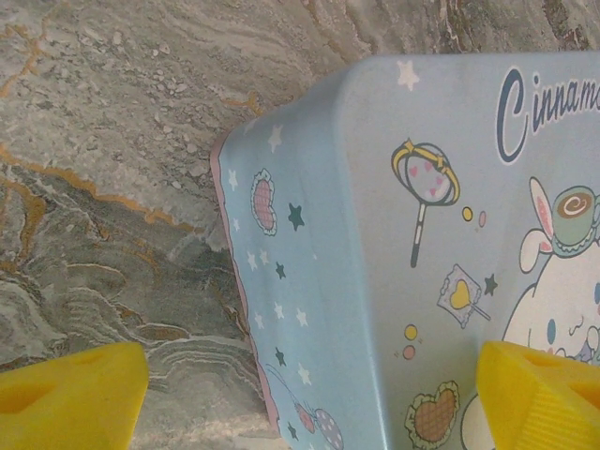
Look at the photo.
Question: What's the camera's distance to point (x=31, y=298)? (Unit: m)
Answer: 0.102 meters, roughly.

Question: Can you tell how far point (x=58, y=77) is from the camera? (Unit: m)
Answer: It's about 0.103 meters away.

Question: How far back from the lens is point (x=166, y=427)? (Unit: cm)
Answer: Around 12.5 centimeters.

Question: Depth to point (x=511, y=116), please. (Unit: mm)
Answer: The camera is 90 millimeters from point (x=511, y=116).

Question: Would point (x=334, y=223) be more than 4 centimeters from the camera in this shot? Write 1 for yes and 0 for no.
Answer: 1

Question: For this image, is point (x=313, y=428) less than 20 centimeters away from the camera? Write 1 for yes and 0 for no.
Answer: 1

